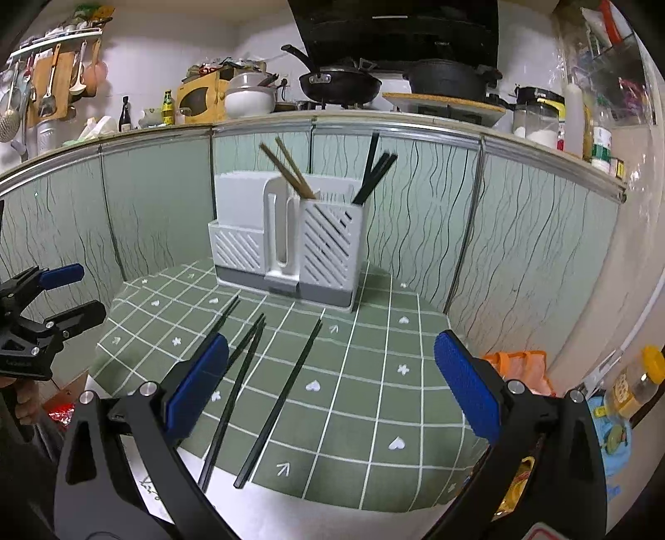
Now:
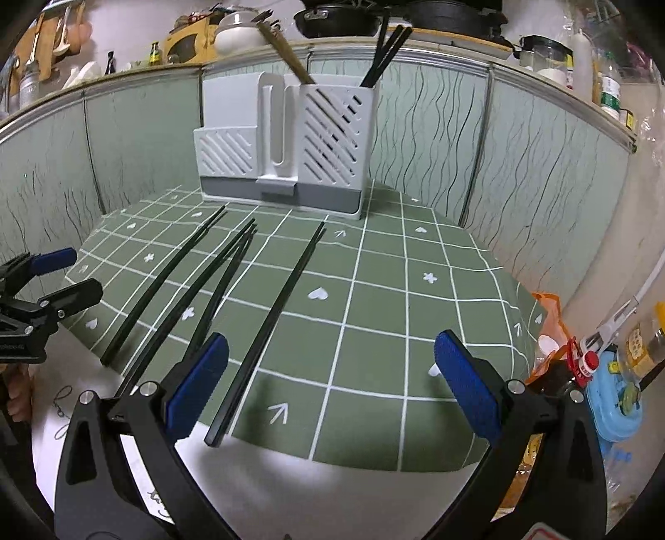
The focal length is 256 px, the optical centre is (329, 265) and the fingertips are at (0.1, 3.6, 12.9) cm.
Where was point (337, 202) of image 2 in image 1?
[332, 299]
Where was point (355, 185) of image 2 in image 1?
[347, 287]
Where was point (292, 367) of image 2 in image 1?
[293, 439]
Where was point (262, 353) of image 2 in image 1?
[272, 429]
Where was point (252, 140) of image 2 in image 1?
[260, 243]
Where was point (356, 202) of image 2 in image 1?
[348, 299]
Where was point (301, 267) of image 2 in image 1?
[301, 361]
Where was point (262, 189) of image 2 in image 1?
[269, 285]
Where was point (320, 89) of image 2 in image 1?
[317, 205]
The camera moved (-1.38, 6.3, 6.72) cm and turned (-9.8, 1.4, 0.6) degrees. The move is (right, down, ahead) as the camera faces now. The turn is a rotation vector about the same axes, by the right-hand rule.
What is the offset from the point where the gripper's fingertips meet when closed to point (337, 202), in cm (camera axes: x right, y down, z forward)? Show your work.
Same point in image 1: (332, 299)
Lens distortion: small
Corrected for the turn = (332, 299) rotated by (9.8, -1.4, -0.6) degrees = (326, 255)
Disparity in y = 255 - 202 = 53 px
Pixels from centre = 255 - 265 = -10 px
Depth = (focal length * move down - pixels from centre * move ahead) / disparity = (256 * 6.3 - (-10) * 6.72) / 53 = (1612.8 - (-67.2)) / 53 = 1680 / 53 = 31.7 cm
Right of the camera: about 0.9 cm
Down from the camera: about -8.0 cm
From the fingertips = (right, down, depth) - fingertips = (0.9, -8.0, 31.7) - (0.1, 3.6, 12.9) = (0.8, -11.6, 18.8) cm
If I closed now, would that point be between the fingertips? no
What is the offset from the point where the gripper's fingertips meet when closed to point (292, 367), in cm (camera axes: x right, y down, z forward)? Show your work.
Same point in image 1: (293, 439)
Lens distortion: too large to triangulate
Depth: about 15.5 cm
Right of the camera: about -2.4 cm
Down from the camera: about 6.6 cm
From the fingertips = (right, down, depth) - fingertips = (-2.4, 6.6, 15.5) - (0.1, 3.6, 12.9) = (-2.5, 3.0, 2.6) cm
If I closed now, would that point be between the fingertips? no
